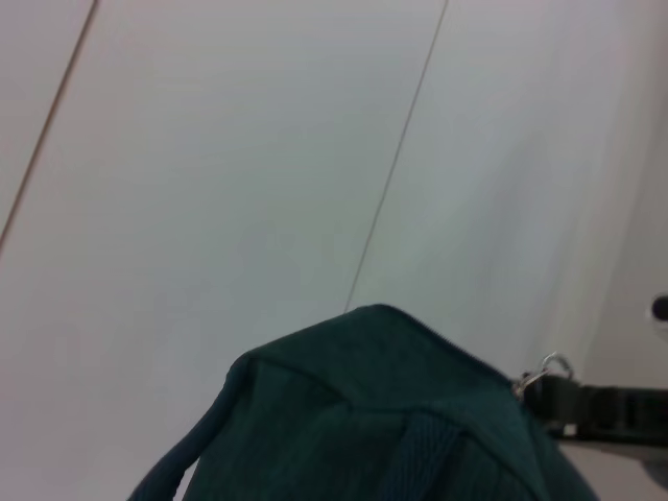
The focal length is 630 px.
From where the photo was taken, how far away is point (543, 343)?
4.149 ft

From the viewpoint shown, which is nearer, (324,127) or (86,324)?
(86,324)

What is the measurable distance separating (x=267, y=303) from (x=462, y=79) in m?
0.41

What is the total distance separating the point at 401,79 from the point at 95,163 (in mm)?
377

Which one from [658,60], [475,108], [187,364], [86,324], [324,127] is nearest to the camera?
[86,324]

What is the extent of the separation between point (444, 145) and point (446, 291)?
207 millimetres

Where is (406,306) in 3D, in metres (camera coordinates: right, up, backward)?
(0.100, -0.066, -0.796)

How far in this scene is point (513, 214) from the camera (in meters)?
1.01

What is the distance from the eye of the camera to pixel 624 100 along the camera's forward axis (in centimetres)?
136.4

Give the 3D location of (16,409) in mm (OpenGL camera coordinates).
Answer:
(-202, -101, -417)

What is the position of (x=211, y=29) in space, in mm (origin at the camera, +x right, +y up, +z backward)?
(-87, 169, -482)

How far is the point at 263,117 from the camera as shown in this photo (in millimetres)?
541

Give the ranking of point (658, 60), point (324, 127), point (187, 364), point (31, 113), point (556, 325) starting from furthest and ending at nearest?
point (658, 60)
point (556, 325)
point (324, 127)
point (187, 364)
point (31, 113)

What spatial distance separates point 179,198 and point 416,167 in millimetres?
350

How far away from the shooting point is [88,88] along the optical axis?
0.41m

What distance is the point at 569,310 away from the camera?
1.36 metres

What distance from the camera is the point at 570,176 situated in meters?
1.19

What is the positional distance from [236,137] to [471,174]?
1.447ft

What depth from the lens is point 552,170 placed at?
111.1cm

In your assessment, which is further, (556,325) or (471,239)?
(556,325)

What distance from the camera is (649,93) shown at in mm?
1518

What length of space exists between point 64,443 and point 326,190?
0.32m

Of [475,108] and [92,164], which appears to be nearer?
[92,164]
